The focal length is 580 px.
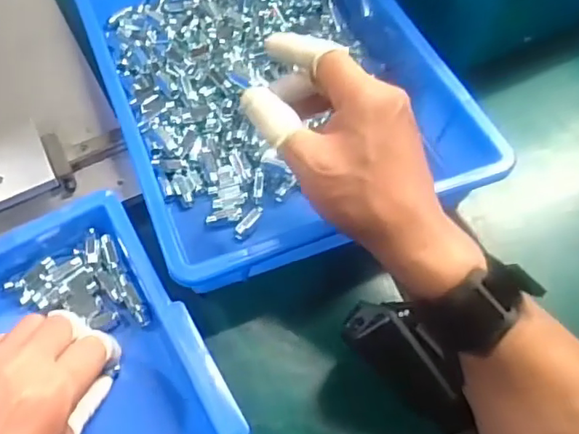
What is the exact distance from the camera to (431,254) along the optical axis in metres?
0.333

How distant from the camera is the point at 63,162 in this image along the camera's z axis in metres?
0.403

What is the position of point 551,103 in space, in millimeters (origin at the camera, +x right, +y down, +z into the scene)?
(207, -94, 508)

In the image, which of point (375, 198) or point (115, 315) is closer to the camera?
point (375, 198)

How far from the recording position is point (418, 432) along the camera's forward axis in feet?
1.248

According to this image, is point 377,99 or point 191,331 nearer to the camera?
point 377,99

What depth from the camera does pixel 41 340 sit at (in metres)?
0.315

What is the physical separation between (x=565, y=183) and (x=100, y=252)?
373 mm

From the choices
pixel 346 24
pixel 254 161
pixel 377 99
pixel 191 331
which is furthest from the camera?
pixel 346 24

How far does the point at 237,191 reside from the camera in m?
0.444

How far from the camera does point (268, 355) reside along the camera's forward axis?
40.5cm

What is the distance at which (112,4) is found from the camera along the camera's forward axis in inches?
21.06

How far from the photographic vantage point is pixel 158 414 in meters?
0.369

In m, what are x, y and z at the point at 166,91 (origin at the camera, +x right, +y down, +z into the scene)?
(-0.100, -0.101, 0.447)

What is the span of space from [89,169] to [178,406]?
0.186m

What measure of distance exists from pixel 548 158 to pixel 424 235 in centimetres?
23.1

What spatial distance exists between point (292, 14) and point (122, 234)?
0.251 m

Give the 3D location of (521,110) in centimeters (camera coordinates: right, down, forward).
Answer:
(18.8, -9.1, 51.9)

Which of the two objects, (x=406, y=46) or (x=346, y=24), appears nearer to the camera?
(x=406, y=46)

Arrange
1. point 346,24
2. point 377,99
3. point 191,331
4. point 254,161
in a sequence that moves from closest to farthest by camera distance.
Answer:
point 377,99 < point 191,331 < point 254,161 < point 346,24

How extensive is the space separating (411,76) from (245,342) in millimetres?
242

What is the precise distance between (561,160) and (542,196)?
0.106ft

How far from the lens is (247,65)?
45.5 cm
